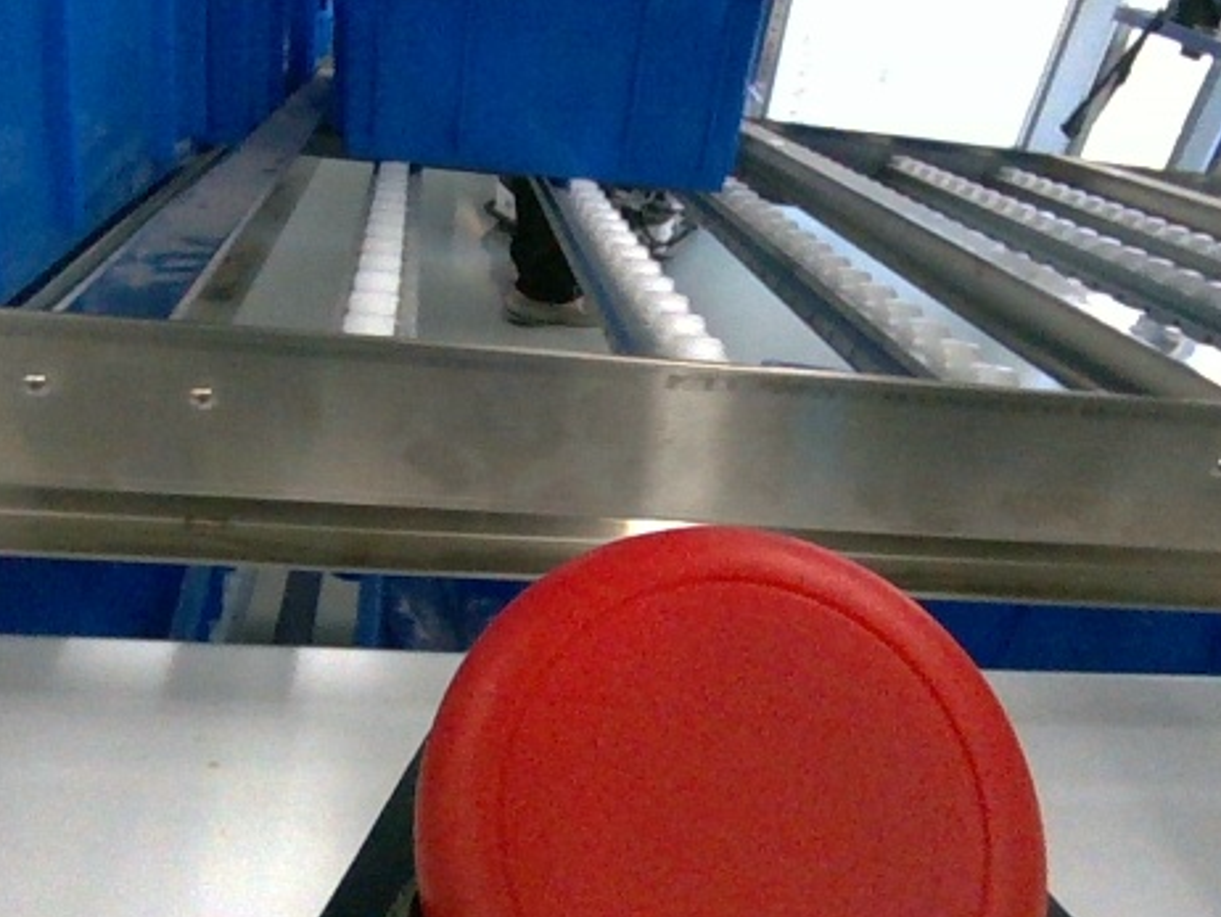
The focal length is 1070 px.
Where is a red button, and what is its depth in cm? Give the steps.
Pixel: (733, 823)
Endpoints: (416, 811), (1039, 811)
Apparent size = 1039 - 416 = 623 px
Real size ≈ 3.9 cm
Depth = focal length · real size / apparent size = 1070 · 3.9 / 623 = 6.7 cm
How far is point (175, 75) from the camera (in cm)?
64.5
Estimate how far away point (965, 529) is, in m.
0.439
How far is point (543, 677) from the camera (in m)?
0.067
